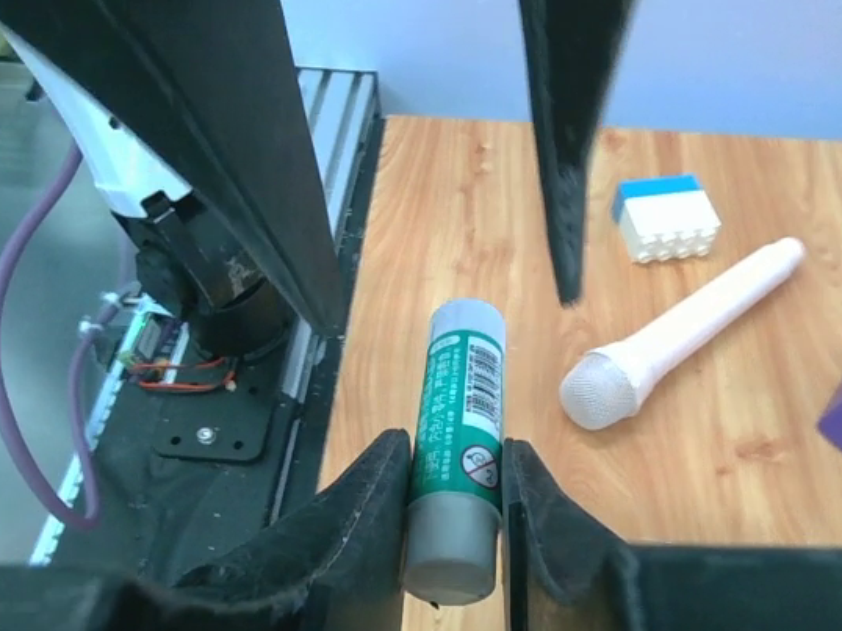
> As seen in the photo, which lies farther from the camera: the white-and-blue block at pixel (662, 212) or the green glue stick at pixel (454, 512)? Answer in JSON.
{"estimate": "white-and-blue block"}
> What width must the gripper clear to close on the white-and-blue block at pixel (662, 212), in inches? Answer in JSON.
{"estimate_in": 3}
